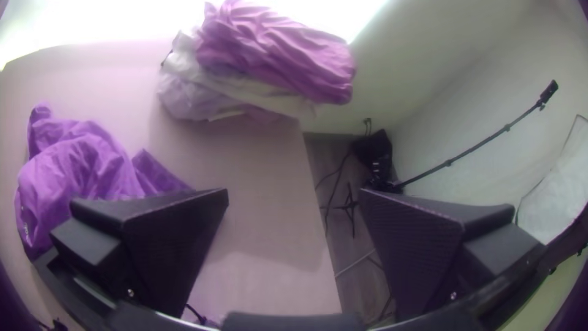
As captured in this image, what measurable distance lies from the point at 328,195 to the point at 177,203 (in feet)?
4.712

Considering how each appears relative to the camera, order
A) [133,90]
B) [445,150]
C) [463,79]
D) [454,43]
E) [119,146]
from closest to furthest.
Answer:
[119,146] → [133,90] → [454,43] → [463,79] → [445,150]

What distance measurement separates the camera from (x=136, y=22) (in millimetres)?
422

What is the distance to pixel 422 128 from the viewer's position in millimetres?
1438

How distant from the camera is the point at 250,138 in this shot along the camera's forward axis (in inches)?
16.48

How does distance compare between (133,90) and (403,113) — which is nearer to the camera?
(133,90)

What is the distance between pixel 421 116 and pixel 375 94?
54.3 centimetres

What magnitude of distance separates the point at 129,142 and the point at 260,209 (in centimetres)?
28.1

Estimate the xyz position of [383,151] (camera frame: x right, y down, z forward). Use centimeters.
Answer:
(78.7, 9.3, 174.9)

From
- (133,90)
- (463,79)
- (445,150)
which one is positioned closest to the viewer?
(133,90)

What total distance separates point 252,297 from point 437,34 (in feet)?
3.948

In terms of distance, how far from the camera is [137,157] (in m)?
0.301

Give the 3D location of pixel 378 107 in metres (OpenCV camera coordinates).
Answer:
(0.582, -0.229, 1.368)

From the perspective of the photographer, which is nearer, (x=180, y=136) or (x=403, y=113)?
(x=180, y=136)

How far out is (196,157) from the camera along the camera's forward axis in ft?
1.161

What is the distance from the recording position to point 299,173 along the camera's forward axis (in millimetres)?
428

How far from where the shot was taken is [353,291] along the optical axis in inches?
44.25

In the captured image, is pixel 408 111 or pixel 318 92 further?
pixel 408 111

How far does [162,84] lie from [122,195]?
0.760ft

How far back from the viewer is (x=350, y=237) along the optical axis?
52.02 inches

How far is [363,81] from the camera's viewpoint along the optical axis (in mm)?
1085

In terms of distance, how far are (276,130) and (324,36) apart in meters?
0.228

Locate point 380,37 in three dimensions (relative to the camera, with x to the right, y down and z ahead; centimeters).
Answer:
(37.8, -45.2, 79.2)
